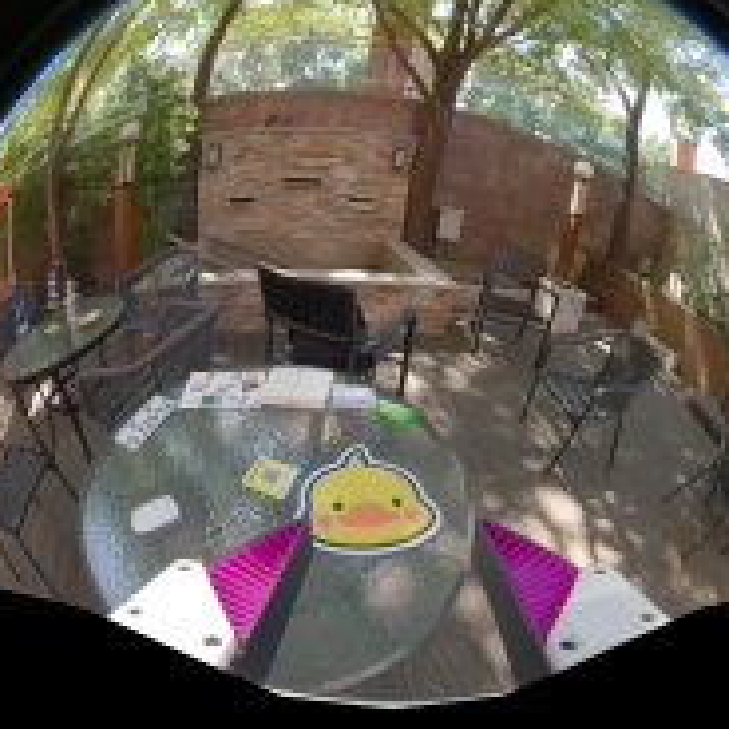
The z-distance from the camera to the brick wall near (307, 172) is 3658 millimeters.
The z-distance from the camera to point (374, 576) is 448 millimeters.
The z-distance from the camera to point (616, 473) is 1604 millimeters.
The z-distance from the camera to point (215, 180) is 3493 millimeters.
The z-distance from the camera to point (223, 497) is 544 millimeters.
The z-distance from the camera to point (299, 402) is 775 millimeters.
